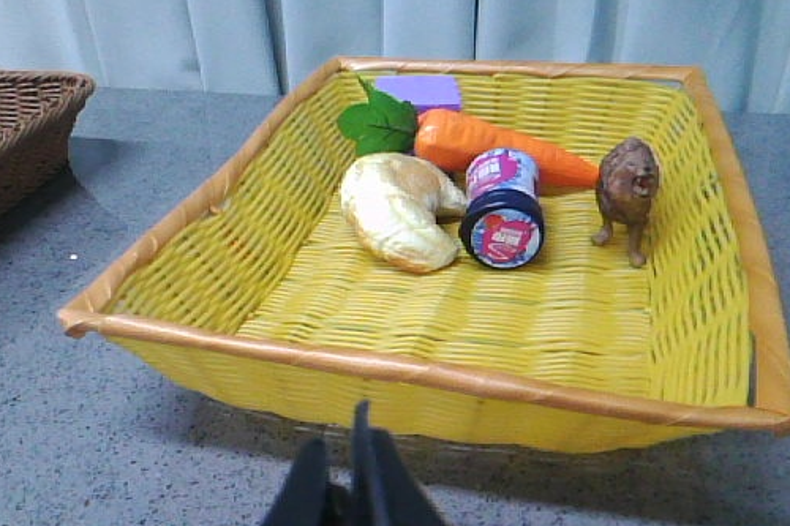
**Is the small jar at 501,229 small enough across to fit a 3 in opening? Write 1 for yes and 0 for no.**
1

**checking depth order, the carrot at 452,138 or the yellow basket at 248,296 nearer the camera?**
Of the carrot at 452,138 and the yellow basket at 248,296, the one in front from the camera's view is the yellow basket.

